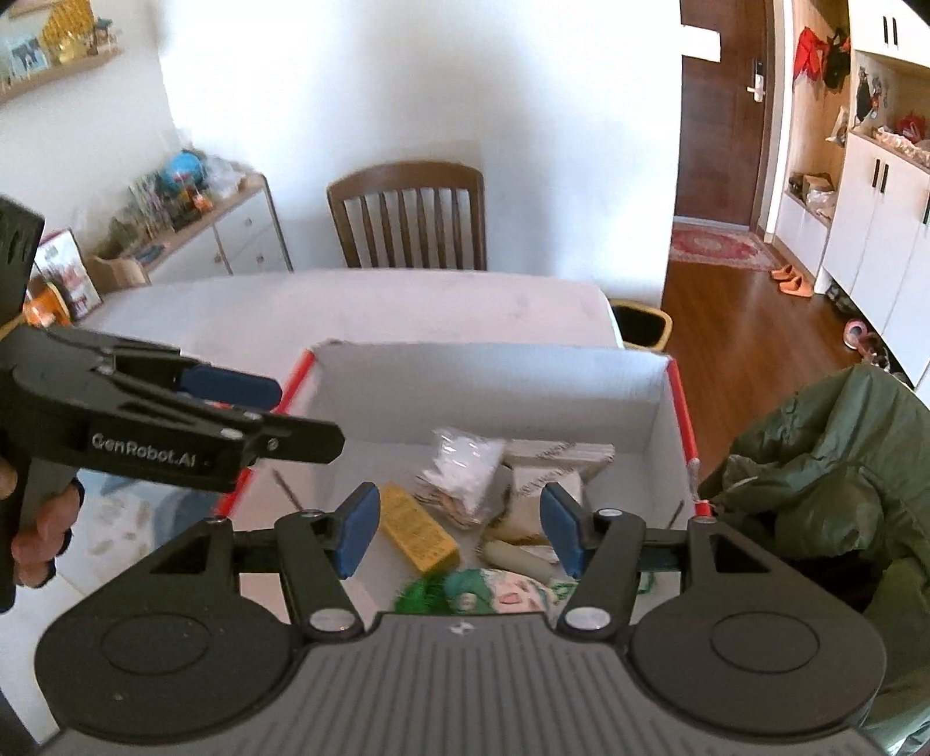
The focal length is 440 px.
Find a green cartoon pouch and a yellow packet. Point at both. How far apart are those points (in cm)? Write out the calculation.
Green cartoon pouch: pixel (494, 591), depth: about 24.4 cm
Yellow packet: pixel (416, 527), depth: about 29.3 cm
Difference across the image: about 5.8 cm
Depth difference = 29.3 - 24.4 = 4.9 cm
Straight-line distance = sqrt(difference across the image^2 + depth difference^2) = sqrt(5.8^2 + 4.9^2) = 7.6 cm
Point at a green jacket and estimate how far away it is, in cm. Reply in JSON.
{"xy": [832, 466], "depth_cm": 40.5}
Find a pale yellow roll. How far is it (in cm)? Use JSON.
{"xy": [515, 559], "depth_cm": 27.8}
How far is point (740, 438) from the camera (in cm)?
64.3
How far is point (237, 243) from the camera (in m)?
1.162
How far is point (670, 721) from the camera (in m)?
0.034
